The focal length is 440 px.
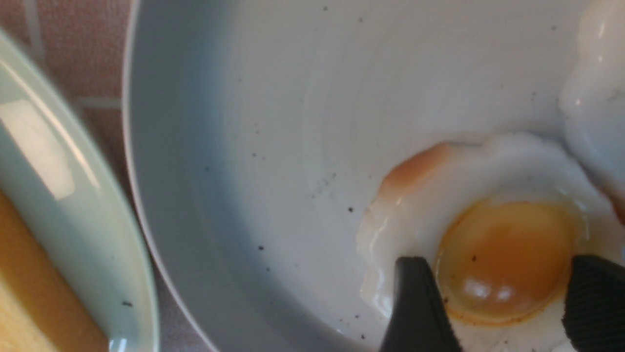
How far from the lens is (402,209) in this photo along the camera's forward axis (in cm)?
11.8

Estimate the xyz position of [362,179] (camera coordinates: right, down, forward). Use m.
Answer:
(0.011, -0.001, 0.120)

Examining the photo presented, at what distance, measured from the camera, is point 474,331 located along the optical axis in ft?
0.432

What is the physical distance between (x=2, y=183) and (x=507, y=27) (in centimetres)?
13.3

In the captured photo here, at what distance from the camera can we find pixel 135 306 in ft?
0.408

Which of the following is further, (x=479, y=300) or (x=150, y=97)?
(x=479, y=300)

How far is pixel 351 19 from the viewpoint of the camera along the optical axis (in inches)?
4.20

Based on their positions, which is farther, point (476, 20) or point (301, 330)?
point (301, 330)

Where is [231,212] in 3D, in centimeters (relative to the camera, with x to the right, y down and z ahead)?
(-2.4, 0.8, 12.0)

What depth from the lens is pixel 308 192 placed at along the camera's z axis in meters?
0.120

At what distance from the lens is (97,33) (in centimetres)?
10.7

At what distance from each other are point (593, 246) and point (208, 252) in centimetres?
10.6

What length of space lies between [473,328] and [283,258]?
0.195ft

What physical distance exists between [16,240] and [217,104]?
0.208 feet

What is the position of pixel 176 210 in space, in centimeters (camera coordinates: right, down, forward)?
(-3.6, 0.7, 11.0)

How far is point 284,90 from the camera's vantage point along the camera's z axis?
0.111 metres

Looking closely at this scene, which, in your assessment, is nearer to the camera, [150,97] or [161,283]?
[150,97]

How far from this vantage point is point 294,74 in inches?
4.33

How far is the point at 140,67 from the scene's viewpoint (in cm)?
9.7

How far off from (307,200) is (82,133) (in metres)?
0.058
